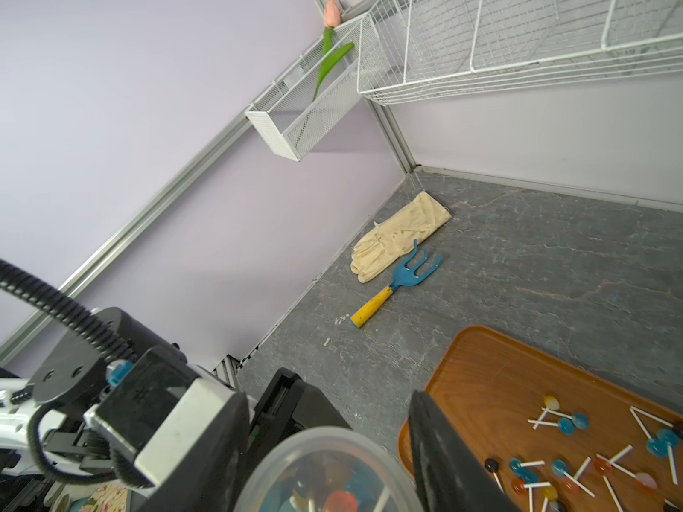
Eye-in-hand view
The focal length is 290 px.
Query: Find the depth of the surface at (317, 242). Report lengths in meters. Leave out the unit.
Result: 0.778
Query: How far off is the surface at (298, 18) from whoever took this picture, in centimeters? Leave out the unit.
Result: 60.7
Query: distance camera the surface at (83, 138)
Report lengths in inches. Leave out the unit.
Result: 19.0
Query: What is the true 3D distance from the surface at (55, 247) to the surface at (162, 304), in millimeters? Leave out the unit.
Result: 212
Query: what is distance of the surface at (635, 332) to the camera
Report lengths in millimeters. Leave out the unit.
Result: 368
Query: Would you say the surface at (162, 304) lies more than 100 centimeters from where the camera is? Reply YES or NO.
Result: NO
